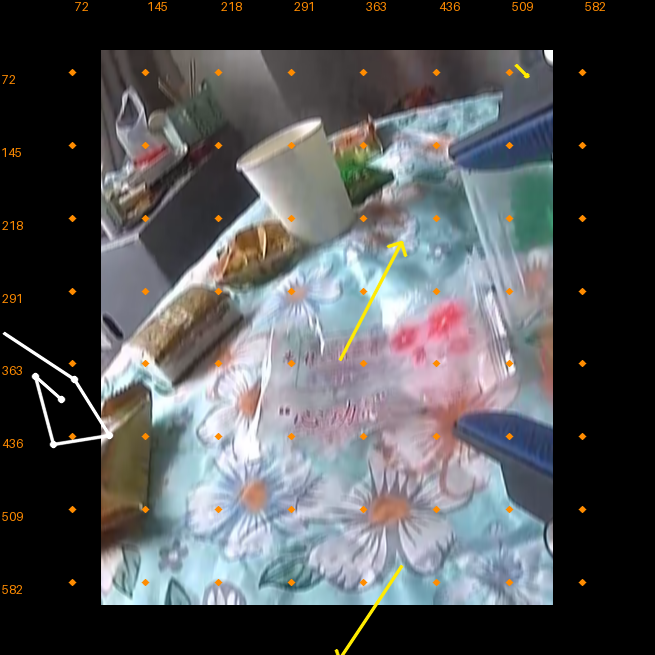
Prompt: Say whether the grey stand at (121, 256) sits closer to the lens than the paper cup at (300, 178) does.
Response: No.

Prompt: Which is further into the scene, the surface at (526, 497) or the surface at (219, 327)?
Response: The surface at (219, 327).

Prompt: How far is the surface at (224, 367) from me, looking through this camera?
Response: 30.7 cm.

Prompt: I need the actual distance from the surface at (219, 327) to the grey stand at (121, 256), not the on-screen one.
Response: 74.9 cm.

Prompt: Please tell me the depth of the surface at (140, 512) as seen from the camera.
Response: 24.6 cm.

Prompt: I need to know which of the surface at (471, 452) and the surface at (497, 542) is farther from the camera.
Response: The surface at (471, 452).

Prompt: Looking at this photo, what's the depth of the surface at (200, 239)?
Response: 113.0 cm.

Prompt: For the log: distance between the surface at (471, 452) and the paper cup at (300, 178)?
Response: 23.6 cm.

